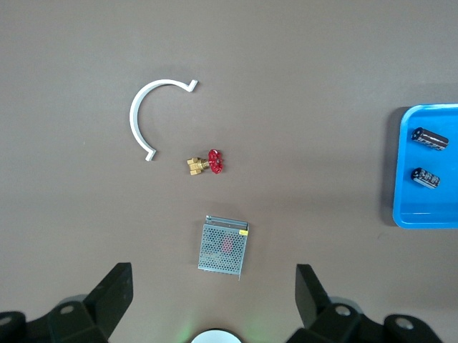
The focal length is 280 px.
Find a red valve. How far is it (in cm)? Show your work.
Position in the image: (215, 161)
Edge pixels: (213, 149), (217, 174)
Size in pixels = √((217 − 213)² + (174 − 149)²) = 25 px
True size ≈ 5.2 cm
Distance = focal length × true size / size in pixels = 280 × 5.2 / 25 = 58.2 cm
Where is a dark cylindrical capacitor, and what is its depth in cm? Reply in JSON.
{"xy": [422, 176], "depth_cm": 57.7}
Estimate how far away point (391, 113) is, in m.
0.582
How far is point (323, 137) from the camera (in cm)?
59.7
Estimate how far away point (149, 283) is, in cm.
68.1
